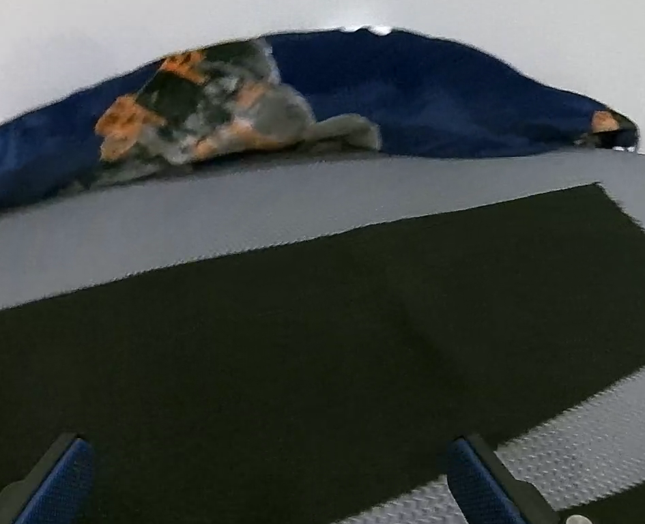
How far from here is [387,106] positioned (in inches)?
15.26

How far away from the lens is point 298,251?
0.32 m

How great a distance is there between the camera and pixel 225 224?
13.91 inches

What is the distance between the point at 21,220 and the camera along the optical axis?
0.41m

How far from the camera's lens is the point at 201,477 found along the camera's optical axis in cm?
18.2

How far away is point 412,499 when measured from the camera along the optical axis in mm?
177

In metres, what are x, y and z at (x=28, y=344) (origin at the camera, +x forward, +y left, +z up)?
(0.255, 0.219, -0.057)

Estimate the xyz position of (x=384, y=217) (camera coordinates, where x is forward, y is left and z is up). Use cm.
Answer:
(34.6, -5.1, 3.7)

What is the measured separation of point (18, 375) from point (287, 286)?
205 mm

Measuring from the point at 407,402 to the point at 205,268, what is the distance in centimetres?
17.8

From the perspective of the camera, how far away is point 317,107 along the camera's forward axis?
385 mm

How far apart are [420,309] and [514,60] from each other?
0.39 metres

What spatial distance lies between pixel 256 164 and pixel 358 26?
202 millimetres

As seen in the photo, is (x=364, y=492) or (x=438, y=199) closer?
(x=364, y=492)

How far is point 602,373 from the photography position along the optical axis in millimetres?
217

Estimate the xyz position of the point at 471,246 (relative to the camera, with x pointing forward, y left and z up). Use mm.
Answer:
(308, -114, 14)

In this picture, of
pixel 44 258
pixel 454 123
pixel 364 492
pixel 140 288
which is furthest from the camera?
pixel 454 123

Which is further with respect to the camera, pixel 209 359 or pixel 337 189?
pixel 337 189

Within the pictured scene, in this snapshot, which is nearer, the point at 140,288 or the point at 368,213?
the point at 140,288

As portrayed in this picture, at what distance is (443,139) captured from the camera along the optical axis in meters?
0.41

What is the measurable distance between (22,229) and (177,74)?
24.8 cm

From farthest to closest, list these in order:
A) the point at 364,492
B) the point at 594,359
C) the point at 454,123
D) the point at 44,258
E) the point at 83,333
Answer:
1. the point at 454,123
2. the point at 44,258
3. the point at 83,333
4. the point at 594,359
5. the point at 364,492

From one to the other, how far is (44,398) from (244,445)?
0.456 feet
